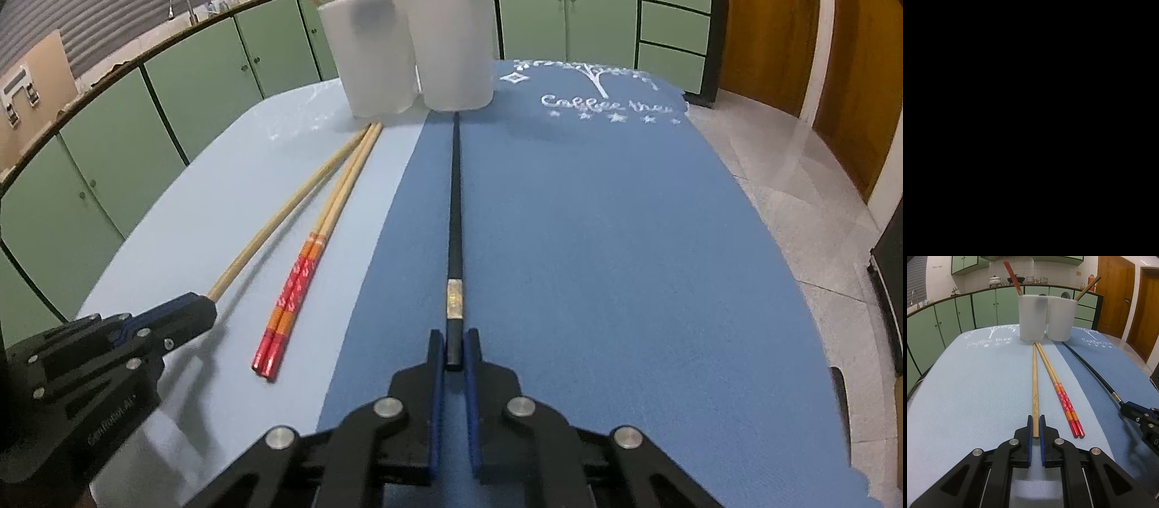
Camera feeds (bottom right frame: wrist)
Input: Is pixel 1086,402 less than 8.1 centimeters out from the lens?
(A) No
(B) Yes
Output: A
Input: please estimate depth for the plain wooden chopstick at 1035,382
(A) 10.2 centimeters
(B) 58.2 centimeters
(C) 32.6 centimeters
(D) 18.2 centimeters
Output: D
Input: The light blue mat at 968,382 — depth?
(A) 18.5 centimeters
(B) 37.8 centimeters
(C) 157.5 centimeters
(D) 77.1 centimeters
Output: A
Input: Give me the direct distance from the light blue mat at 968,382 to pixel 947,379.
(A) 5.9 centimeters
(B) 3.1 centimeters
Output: A
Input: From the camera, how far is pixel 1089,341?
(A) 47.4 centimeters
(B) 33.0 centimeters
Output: B
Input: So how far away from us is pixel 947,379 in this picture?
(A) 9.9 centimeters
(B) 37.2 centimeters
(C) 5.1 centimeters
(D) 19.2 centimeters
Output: D
